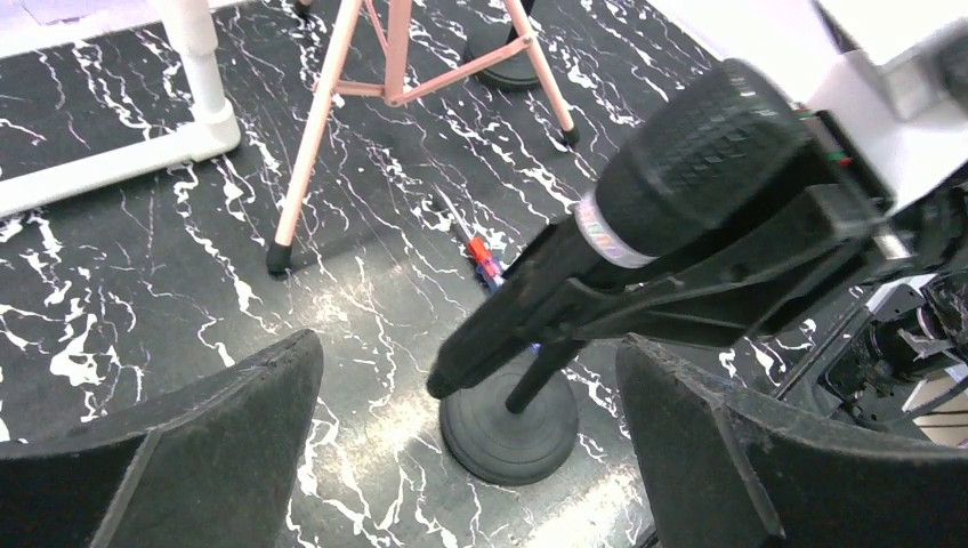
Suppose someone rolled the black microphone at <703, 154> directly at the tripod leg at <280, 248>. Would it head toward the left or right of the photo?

left

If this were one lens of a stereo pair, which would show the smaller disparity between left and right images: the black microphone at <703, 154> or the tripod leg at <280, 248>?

the tripod leg

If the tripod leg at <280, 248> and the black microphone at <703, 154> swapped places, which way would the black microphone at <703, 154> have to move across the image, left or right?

left

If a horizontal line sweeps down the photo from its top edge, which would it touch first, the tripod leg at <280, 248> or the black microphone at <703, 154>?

the black microphone

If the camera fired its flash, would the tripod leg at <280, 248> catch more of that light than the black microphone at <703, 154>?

no

